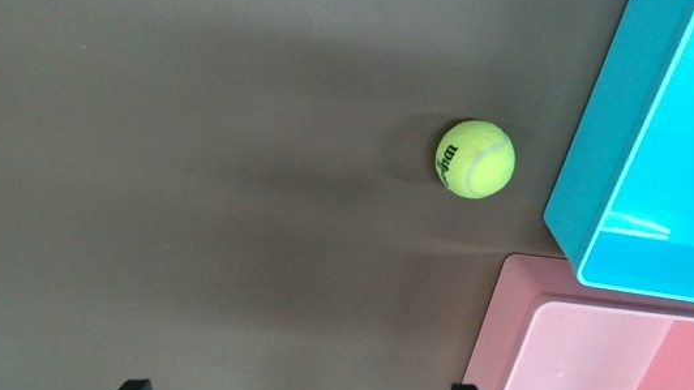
Input: How wide must the gripper open to fit around the tennis ball, in inches? No need to be exact. Number only.
Output: 3
Input: how far is the blue bin at x=630, y=146 from the tennis ball at x=474, y=158 in real life
Report lengths in inches. No need to be exact. Number only.
Output: 5
Input: Could you estimate how far the tennis ball is from the camera, in inches? No need to be exact. Number only.
Output: 16
